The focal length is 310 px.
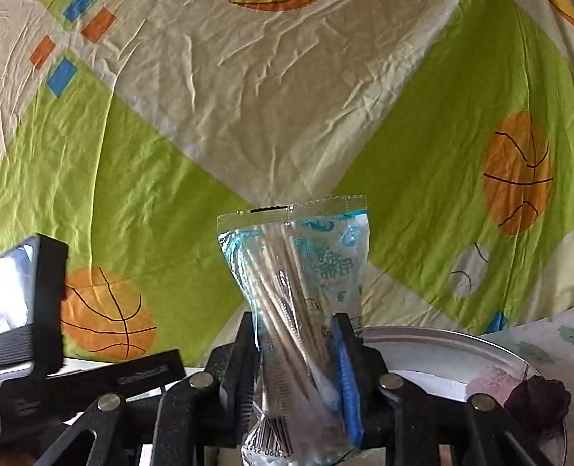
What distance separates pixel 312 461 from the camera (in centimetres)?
7.9

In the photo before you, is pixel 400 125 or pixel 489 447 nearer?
pixel 489 447

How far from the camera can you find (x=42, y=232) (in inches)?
11.18

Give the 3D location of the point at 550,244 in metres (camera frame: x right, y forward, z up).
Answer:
(0.379, 0.326, -0.013)

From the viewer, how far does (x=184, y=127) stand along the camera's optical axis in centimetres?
27.5

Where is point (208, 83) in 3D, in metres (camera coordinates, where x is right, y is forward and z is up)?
(-0.076, 0.268, 0.145)

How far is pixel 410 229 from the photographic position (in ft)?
1.10

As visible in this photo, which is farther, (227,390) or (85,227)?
(85,227)

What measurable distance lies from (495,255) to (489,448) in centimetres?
36.6

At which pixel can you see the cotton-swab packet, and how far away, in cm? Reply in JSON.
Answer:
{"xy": [300, 323], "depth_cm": 10.5}

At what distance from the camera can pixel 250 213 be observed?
144 millimetres

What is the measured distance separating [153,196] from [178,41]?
163mm

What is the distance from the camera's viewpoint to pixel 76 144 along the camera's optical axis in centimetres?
27.0

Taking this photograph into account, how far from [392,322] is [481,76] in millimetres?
333

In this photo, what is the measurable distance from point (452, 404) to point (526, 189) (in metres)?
0.38

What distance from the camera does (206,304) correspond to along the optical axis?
0.33m

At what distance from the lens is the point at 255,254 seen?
129 mm

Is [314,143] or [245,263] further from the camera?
[314,143]

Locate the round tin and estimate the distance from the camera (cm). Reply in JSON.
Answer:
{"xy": [466, 344], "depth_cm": 25.8}
